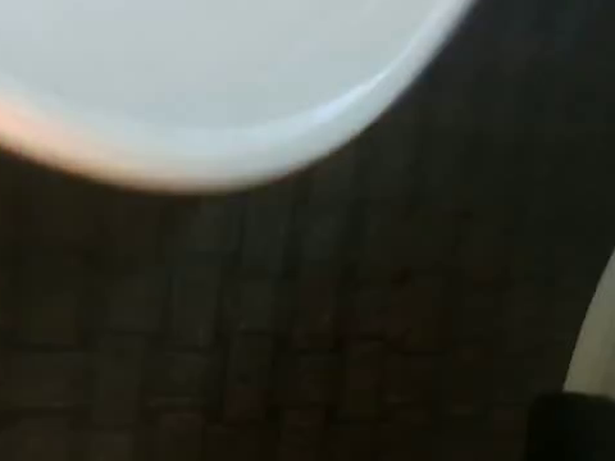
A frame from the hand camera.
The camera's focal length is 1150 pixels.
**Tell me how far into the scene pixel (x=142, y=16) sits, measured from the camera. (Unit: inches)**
Its depth is about 5.8 in.

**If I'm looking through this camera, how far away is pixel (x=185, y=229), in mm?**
Pixel (x=185, y=229) sits about 159 mm away.

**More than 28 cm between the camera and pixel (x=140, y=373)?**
Nope.

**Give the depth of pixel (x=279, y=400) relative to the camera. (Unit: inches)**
The camera is 6.8 in from pixel (x=279, y=400).

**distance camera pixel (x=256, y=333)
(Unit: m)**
About 0.169 m.

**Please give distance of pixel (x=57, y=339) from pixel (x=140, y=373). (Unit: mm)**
I'd say 14 mm.

